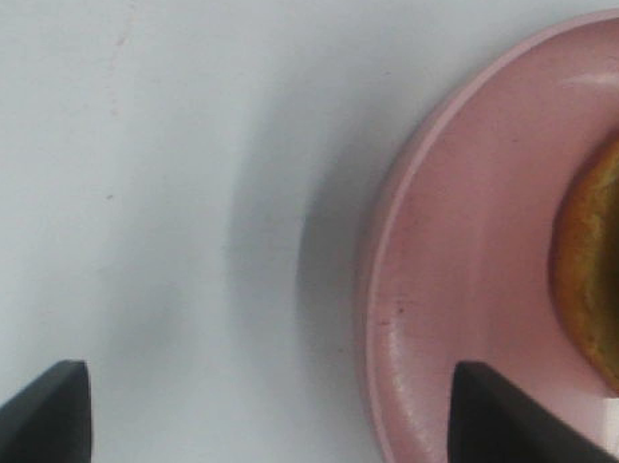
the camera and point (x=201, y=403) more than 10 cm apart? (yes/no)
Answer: Yes.
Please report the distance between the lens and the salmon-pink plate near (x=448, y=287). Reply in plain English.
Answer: Roughly 23.4 cm from the viewpoint.
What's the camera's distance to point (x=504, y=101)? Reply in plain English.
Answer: Roughly 23.4 cm.
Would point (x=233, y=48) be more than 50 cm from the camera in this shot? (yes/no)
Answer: No.
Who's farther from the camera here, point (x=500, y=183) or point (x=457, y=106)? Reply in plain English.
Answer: My answer is point (x=500, y=183).
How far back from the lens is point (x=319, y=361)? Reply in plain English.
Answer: 22.5 cm or so.
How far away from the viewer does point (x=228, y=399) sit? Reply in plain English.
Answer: That's 21.6 cm.
